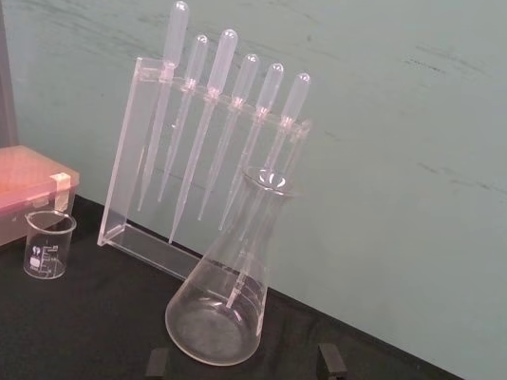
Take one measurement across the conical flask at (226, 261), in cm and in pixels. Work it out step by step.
True span: about 15.8 cm
Edges: (205, 362), (247, 169)
Span in pixels = sqrt((247 - 205)^2 + (362 - 169)^2) = 198 px
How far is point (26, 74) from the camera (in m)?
0.747
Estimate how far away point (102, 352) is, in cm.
27.8
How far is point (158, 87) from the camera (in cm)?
33.9
